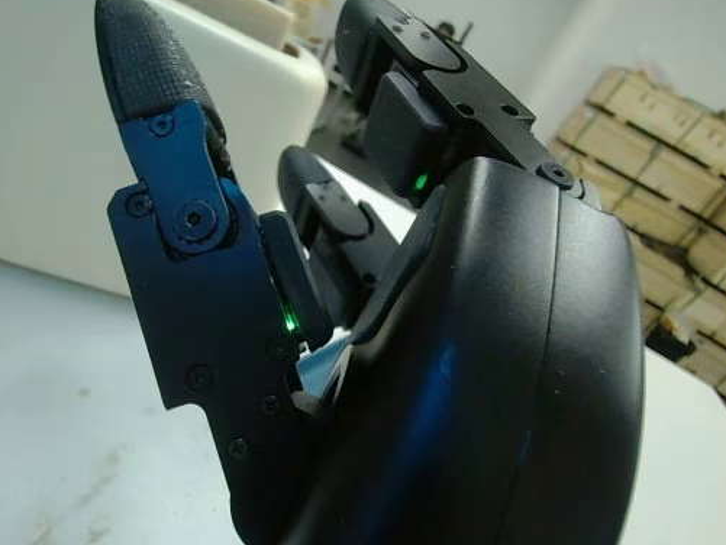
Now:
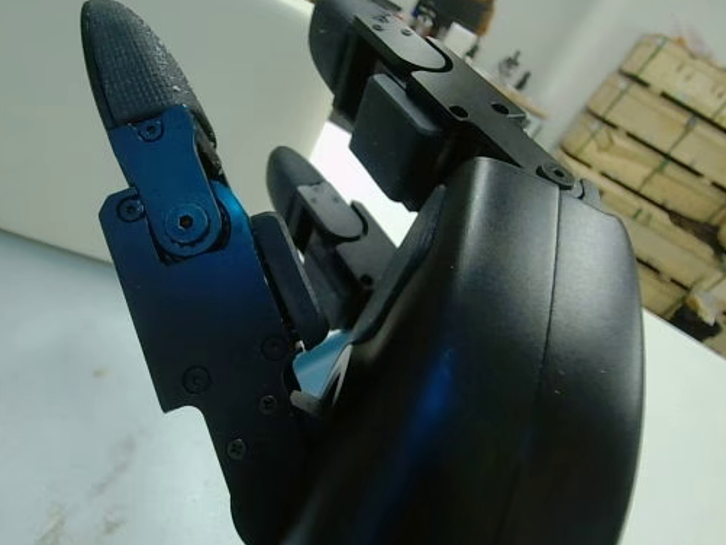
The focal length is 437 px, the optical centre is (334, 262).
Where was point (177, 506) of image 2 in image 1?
[159, 516]
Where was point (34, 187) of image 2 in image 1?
[24, 217]
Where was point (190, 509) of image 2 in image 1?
[171, 519]
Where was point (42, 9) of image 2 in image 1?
[38, 56]
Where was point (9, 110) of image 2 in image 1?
[4, 146]
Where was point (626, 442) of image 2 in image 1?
on the gripper
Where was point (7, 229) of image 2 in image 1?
out of view
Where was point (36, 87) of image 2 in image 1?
[30, 125]
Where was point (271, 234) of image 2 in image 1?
on the gripper
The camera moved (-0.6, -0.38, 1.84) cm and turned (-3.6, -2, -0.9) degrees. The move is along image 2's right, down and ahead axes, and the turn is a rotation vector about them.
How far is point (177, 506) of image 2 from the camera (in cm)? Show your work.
Same point in image 1: (159, 516)
Lens distortion: small
With the camera's turn undone = (159, 516) rotated by (3.6, 2, 0.9) degrees = (178, 475)
Shift in y = 475 - 506 = -31 px
Pixels from centre = 475 - 262 = 213 px
Depth = (focal length * move down - pixels from centre * move ahead) / shift = (437 * (-0.38) - 213 * 1.84) / (-31) = (-166.06 - 391.92) / (-31) = -557.98 / (-31) = 18.0 cm
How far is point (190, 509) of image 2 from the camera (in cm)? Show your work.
Same point in image 1: (171, 519)
Lens distortion: small
With the camera's turn undone = (171, 519) rotated by (3.6, 2, 0.9) degrees = (190, 478)
Shift in y = 478 - 509 = -31 px
Pixels from centre = 478 - 262 = 216 px
Depth = (focal length * move down - pixels from centre * move ahead) / shift = (437 * (-0.38) - 216 * 1.84) / (-31) = (-166.06 - 397.44) / (-31) = -563.5 / (-31) = 18.2 cm
